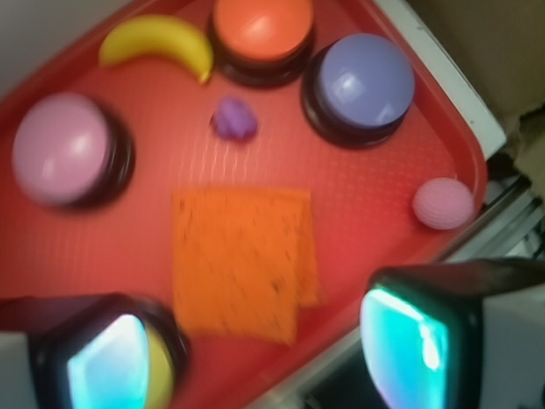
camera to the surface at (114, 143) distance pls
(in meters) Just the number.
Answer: 0.214
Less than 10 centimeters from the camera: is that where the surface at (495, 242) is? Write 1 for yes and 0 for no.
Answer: 0
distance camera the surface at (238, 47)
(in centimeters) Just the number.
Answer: 20.9
